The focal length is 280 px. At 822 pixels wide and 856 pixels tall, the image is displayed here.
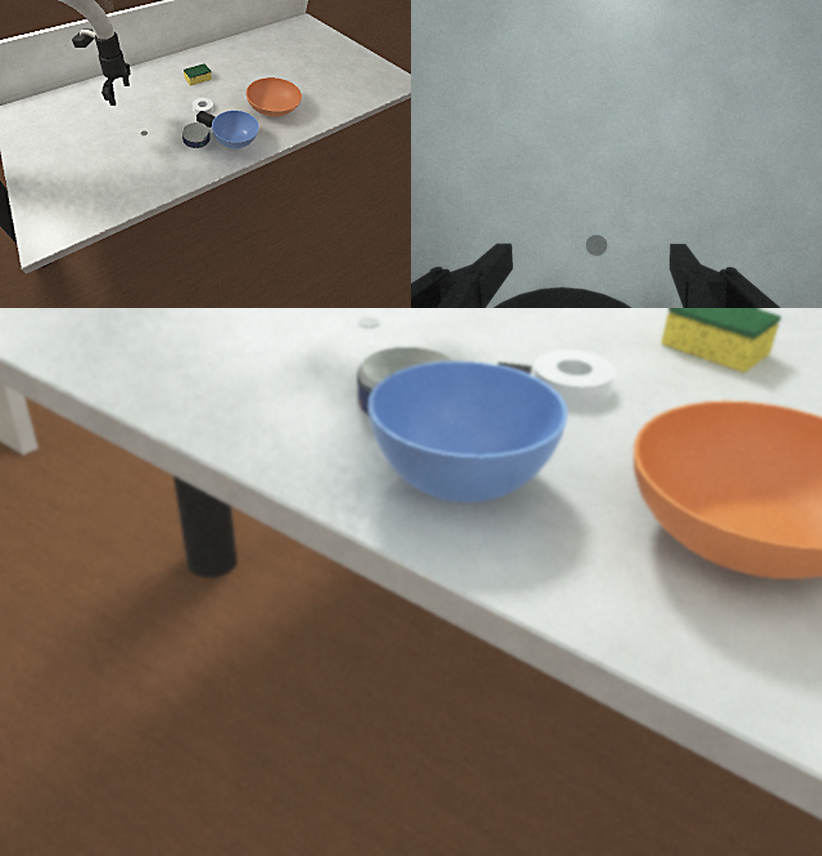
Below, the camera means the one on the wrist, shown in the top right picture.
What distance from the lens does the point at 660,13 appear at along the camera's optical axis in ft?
0.877

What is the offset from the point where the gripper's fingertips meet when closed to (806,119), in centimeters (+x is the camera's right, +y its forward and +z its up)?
(20.1, 12.5, 9.0)

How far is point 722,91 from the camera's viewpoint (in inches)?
10.85

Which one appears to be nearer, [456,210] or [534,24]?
[534,24]

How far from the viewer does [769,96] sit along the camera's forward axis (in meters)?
0.276

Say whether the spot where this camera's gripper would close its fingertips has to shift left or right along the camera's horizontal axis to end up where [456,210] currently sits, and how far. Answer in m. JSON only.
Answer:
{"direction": "left", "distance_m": 0.152}

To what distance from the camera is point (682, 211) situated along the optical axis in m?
0.290

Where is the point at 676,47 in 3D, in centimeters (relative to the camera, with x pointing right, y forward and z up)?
(5.8, 27.1, 10.2)

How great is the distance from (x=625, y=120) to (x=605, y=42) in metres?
0.078

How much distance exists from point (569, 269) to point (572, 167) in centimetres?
11.0

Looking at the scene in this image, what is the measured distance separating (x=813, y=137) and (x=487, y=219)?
341 millimetres

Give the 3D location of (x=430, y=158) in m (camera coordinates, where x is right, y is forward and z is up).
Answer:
(-0.188, 0.285, -0.004)

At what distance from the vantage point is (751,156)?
0.928 feet

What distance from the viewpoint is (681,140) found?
281 mm

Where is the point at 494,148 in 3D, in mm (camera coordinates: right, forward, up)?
(-123, 284, 6)

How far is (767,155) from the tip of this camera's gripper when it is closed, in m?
0.217

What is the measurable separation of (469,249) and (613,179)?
0.170m

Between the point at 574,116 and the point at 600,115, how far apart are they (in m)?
0.026

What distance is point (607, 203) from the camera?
0.290 meters

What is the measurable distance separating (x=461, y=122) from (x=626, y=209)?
18.8 centimetres

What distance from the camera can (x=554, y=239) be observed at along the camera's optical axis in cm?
29.5

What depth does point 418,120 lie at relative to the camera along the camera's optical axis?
11.06 inches

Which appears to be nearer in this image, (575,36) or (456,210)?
(575,36)
